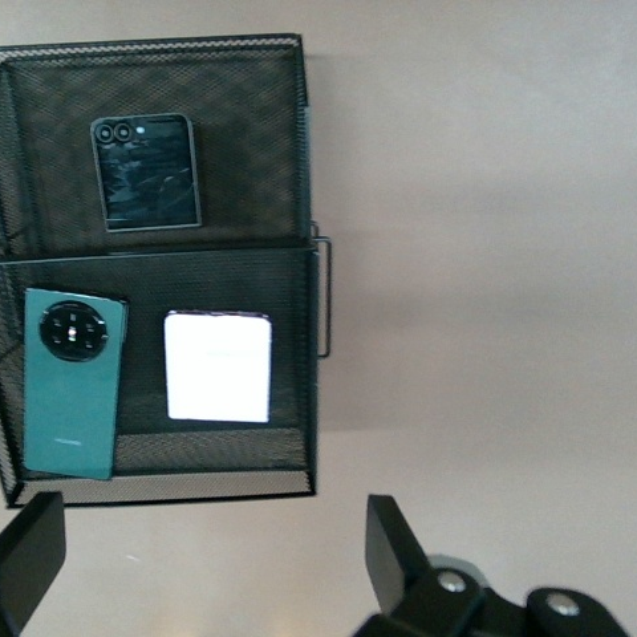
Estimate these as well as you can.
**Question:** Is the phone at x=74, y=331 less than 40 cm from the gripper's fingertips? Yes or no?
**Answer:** Yes.

